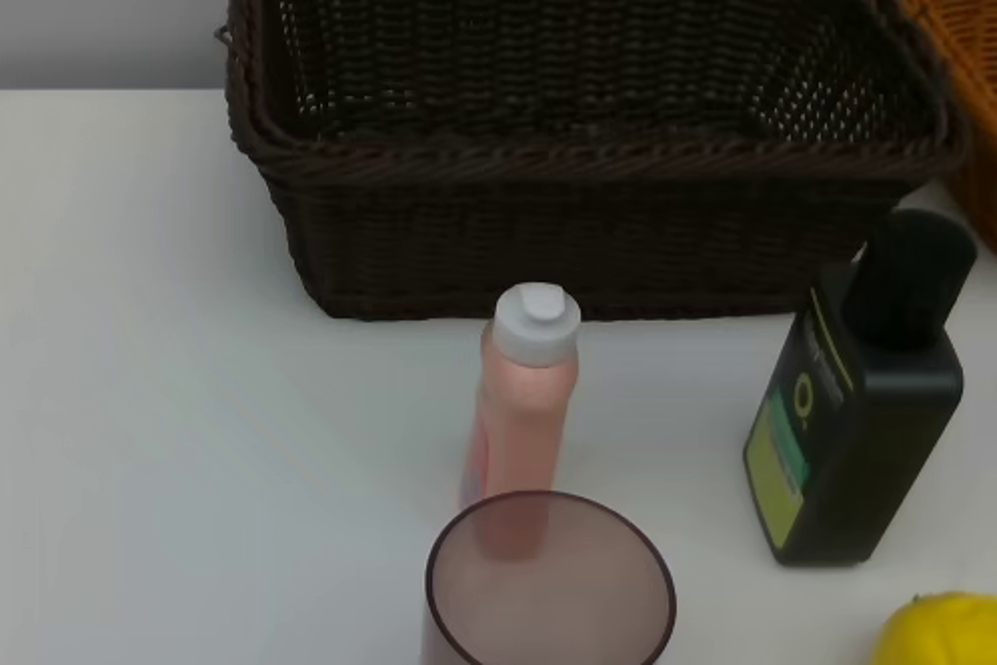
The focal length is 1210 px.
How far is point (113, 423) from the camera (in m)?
0.519
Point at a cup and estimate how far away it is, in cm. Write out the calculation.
Location: (545, 633)
Opposite edges: (423, 649), (653, 664)
Apparent size = sqrt((653 - 423)**2 + (664 - 649)**2) = 230 px
Real size ~ 6.5 cm
Distance from the camera = focal length * real size / apparent size = 1210 * 6.5 / 230 = 34.2 cm
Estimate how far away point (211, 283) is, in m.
0.582
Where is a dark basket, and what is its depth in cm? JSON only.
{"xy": [665, 151], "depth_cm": 48.0}
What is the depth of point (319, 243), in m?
0.517
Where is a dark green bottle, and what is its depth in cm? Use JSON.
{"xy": [861, 401], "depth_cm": 39.5}
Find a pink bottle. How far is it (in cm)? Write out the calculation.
Location: (531, 337)
Opposite edges: (478, 392), (568, 404)
Apparent size = sqrt((568 - 478)**2 + (404 - 392)**2) = 91 px
Real size ~ 3.1 cm
Distance from the camera = focal length * real size / apparent size = 1210 * 3.1 / 91 = 41.2 cm
